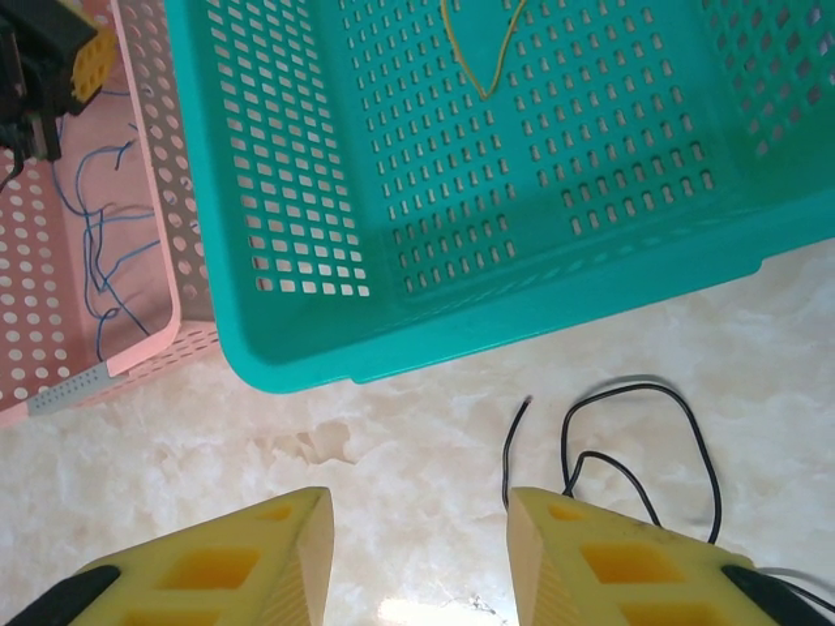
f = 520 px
Rotating the image by a full turn, which half holds the pink basket located at (54, 371), right or left?
[A] right [B] left
[B]
Mirror this picture across its vertical midline: is the pink basket located at (54, 371) now left or right of centre?
[A] right [B] left
[A]
